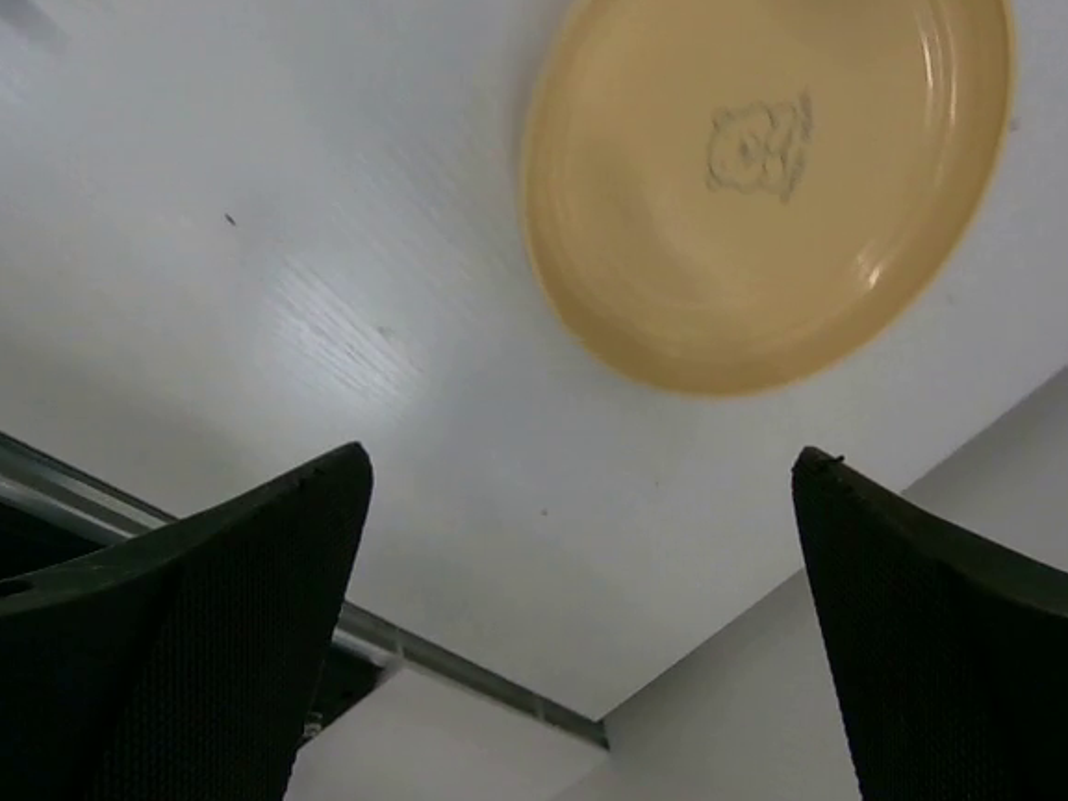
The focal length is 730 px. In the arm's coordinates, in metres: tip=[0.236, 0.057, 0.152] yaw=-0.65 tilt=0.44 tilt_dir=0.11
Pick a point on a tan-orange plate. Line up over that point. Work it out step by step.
Tan-orange plate: pixel (768, 149)
Spot straight below the gripper: (468, 218)
Error right in the picture ≈ 0.119 m
Error up in the picture ≈ 0.014 m
Picture right, in the arm's axes = (cos(yaw), sin(yaw)) = (cos(-0.65), sin(-0.65)) = (0.796, -0.605)
Picture up, in the arm's axes = (-sin(yaw), cos(yaw)) = (0.605, 0.796)
Move = error right × picture right + error up × picture up = 0.119 × (0.796, -0.605) + 0.014 × (0.605, 0.796) = (0.103, -0.061) m
Goal = tip + move = (0.236, 0.057) + (0.103, -0.061) = (0.339, -0.004) m
Distance to move = √(0.103² + (-0.061)²) = 0.120 m
Lined up already (within 0.02 m)? 0.120 ≥ 0.02, so no
